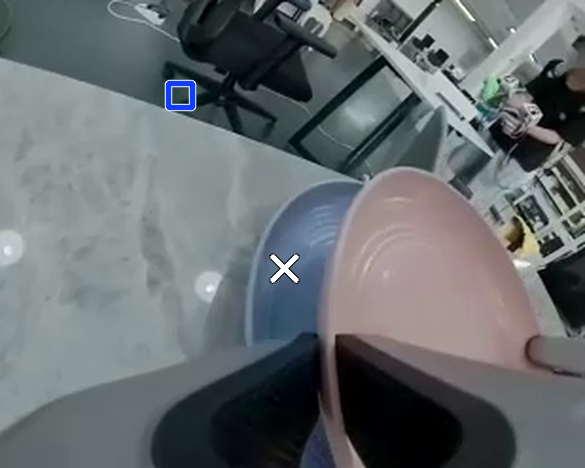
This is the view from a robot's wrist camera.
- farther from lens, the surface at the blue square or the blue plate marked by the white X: the surface at the blue square
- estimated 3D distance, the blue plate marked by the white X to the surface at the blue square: 139.1 centimetres
